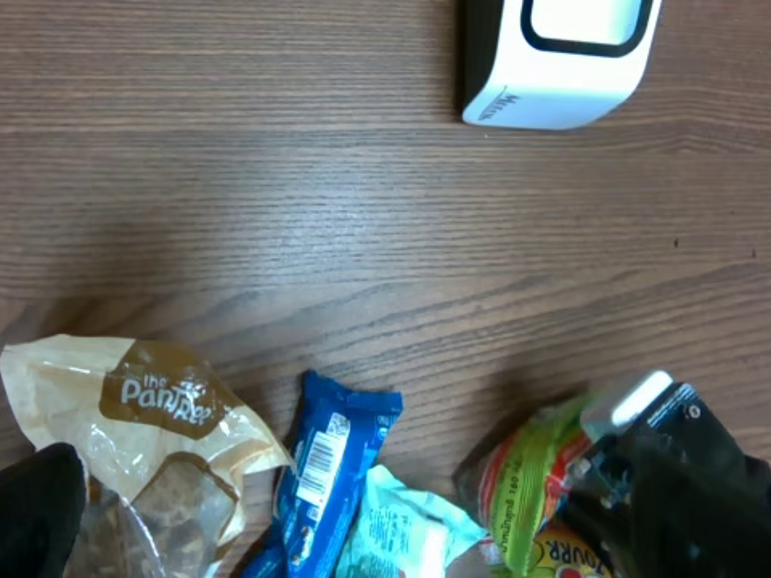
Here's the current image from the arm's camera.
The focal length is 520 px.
[INFO] the green packet at (415, 532) lateral position vs fingertips: 3.6 cm to the right
[INFO] the green packet at (415, 532) along-axis offset from the fingertips: 12.7 cm
[INFO] the green packet at (415, 532) up/down from approach axis (gripper frame): 17.2 cm down
